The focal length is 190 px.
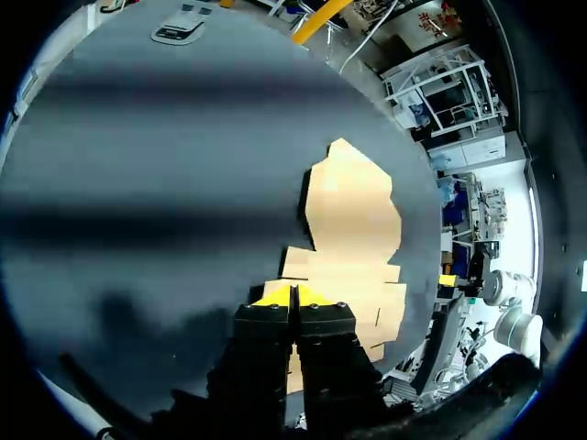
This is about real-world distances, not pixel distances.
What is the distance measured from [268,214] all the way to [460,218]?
4572 millimetres

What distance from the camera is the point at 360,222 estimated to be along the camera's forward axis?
0.984 ft

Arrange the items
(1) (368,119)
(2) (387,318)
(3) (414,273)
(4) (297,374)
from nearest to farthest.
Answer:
(4) (297,374) → (2) (387,318) → (1) (368,119) → (3) (414,273)

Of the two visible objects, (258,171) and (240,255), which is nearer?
(240,255)

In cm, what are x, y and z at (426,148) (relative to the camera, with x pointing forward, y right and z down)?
(310.1, 267.2, -134.2)

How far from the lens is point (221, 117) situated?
0.19 m

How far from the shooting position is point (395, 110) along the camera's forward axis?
7.629 feet

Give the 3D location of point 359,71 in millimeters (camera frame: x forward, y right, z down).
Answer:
(2043, 906, -2013)

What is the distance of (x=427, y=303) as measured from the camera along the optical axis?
510 mm

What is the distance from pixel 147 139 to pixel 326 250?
0.820 ft

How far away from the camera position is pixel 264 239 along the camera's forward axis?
0.21m

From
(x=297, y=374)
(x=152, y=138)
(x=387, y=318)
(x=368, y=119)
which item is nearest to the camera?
(x=152, y=138)

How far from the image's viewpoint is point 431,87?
71.07 inches

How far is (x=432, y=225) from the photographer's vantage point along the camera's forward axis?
1.836ft

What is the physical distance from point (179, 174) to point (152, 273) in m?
0.10

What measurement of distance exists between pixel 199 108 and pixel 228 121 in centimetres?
3.9

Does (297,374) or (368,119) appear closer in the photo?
(297,374)

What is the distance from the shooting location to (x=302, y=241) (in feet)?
0.77

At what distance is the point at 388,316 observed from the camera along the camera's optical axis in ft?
1.09

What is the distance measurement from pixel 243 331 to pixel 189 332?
5.34 inches

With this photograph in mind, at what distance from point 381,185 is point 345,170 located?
0.11 meters

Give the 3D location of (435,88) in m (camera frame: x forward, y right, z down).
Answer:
(1.763, 2.000, -1.810)

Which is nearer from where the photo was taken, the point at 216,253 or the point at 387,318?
the point at 216,253
